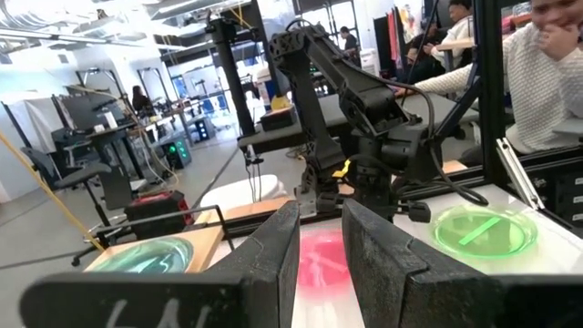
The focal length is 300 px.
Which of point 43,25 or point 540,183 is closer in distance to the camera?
point 540,183

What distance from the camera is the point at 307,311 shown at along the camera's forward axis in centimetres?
43.9

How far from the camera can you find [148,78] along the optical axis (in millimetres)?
4742

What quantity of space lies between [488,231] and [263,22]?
787mm

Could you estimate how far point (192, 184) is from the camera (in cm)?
383.1

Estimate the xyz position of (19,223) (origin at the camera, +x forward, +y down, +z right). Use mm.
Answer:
(4057, 791, -3814)

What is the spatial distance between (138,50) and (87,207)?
277.1 centimetres

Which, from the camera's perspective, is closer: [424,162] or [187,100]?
[424,162]

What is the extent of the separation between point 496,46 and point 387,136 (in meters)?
0.336

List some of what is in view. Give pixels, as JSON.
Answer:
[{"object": "table", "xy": [419, 239]}]

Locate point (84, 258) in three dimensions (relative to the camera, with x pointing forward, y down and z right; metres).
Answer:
(2.661, 0.835, -1.912)

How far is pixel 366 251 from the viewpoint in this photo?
8.0 centimetres

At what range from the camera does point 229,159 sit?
176.83 inches

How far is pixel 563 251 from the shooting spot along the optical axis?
1.375 ft

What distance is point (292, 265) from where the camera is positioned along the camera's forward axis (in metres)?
0.087

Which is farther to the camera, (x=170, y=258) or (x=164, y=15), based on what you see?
(x=164, y=15)

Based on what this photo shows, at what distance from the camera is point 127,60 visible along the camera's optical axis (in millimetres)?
4905

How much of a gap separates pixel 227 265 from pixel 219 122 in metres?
5.344
